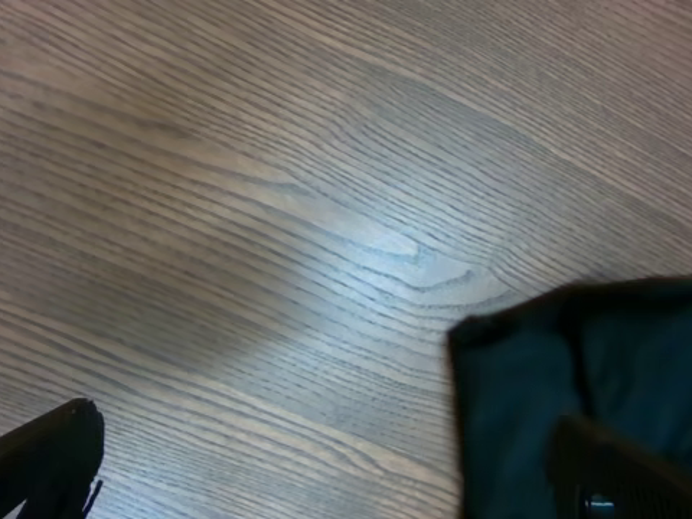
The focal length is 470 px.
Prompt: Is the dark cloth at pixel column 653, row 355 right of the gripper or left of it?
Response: right

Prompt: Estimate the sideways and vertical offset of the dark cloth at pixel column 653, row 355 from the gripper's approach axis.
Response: right 21.4 cm, then down 11.7 cm

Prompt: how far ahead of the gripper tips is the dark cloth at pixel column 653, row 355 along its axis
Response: about 17.6 cm

